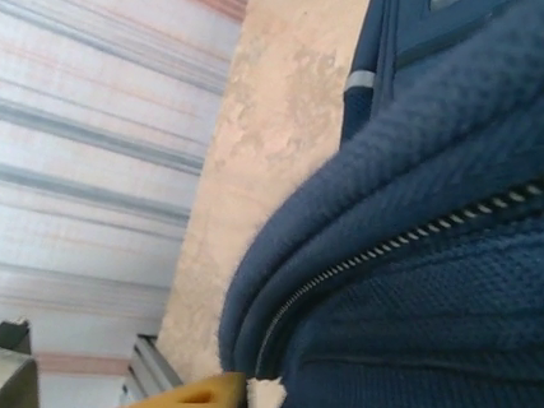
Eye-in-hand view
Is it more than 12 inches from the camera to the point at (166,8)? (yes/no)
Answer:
Yes.
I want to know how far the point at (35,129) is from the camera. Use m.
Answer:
It's 0.603 metres away.
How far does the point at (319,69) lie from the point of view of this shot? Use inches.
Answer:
Somewhere near 18.1 inches.
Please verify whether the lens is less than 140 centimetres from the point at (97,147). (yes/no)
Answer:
Yes.
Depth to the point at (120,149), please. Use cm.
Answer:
65.3 centimetres or so.
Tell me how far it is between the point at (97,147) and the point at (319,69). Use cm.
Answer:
It comes to 32.5 centimetres.
